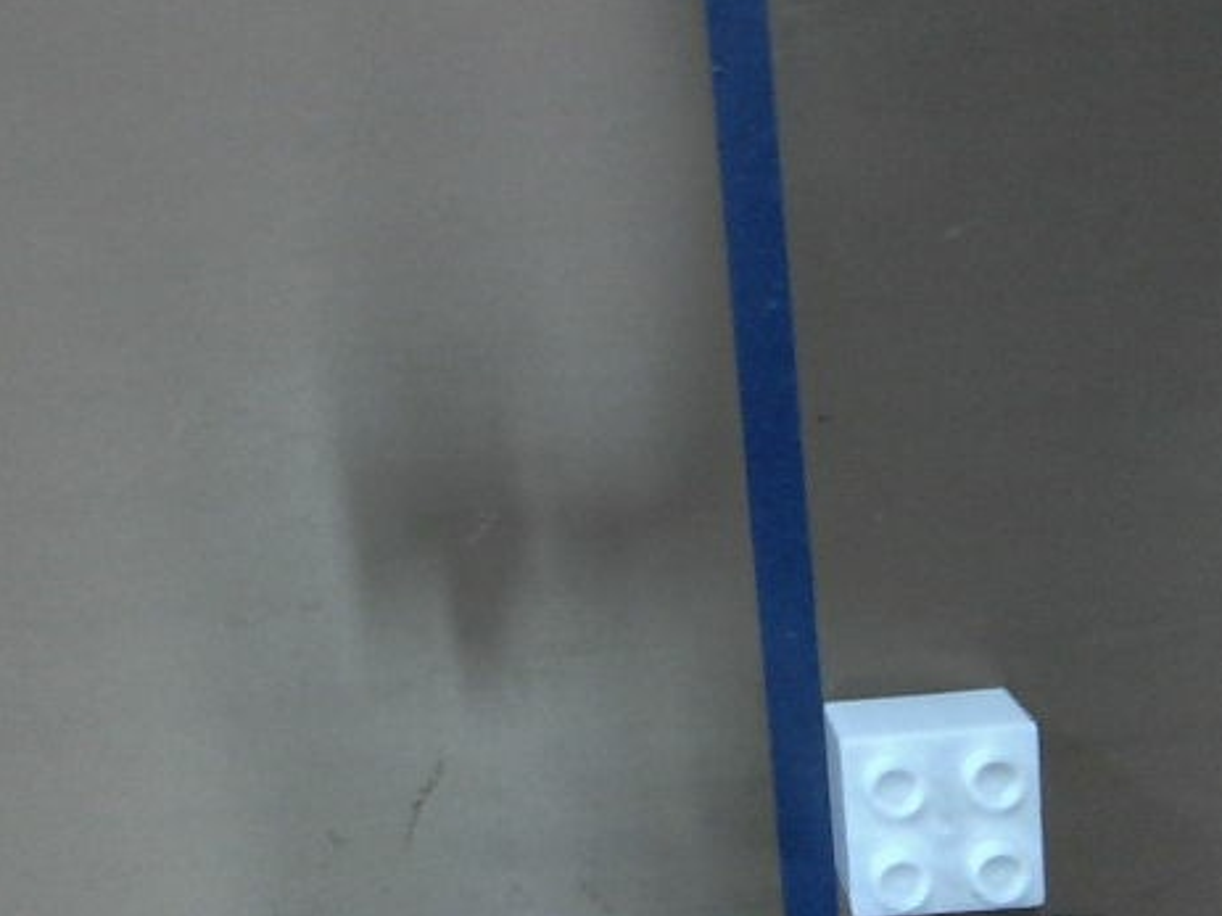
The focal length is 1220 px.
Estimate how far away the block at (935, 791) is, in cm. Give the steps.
Real size ≈ 3.6 cm
Edges: (929, 696), (944, 912)
Size in the image = √((944 - 929)² + (912 - 696)²) = 217 px
Depth = focal length · real size / size in the image = 1220 · 3.6 / 217 = 20.2 cm
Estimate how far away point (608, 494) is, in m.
0.215
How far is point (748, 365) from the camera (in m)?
0.210
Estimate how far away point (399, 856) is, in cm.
23.0
